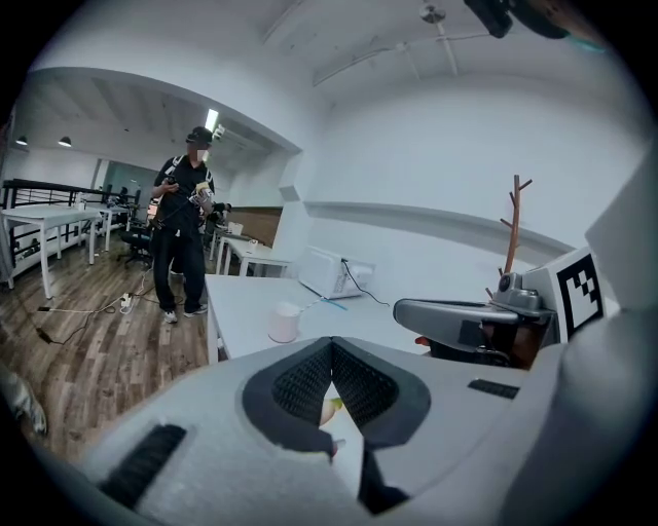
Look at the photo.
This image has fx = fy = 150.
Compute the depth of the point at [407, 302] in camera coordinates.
about 13.8 cm
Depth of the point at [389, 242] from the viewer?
about 125.8 cm
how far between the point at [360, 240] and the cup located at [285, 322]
about 119.2 cm
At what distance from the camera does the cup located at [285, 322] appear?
about 38.4 cm
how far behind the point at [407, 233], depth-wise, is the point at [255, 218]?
about 212.2 cm
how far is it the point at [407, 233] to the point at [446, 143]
about 81.5 cm
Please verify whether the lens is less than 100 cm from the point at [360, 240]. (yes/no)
no
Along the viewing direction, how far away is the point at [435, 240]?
about 101.9 cm
